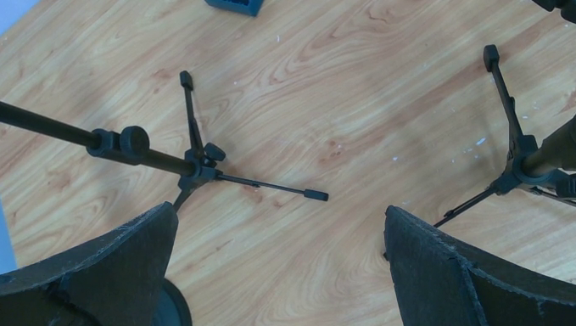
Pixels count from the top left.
* **the spot at pixel (489, 104) depth (from camera) (inches):** 12.2
* **dist the spot at pixel (476, 7) to the spot at pixel (30, 64) (inches):** 22.0
* **true distance the spot at pixel (517, 270) to the spot at pixel (489, 104) (inches):** 10.3
* **depth reading for the spot at pixel (315, 194) (inches):** 13.2
* **line length the spot at pixel (147, 322) to the spot at pixel (47, 122) (inches):** 5.6
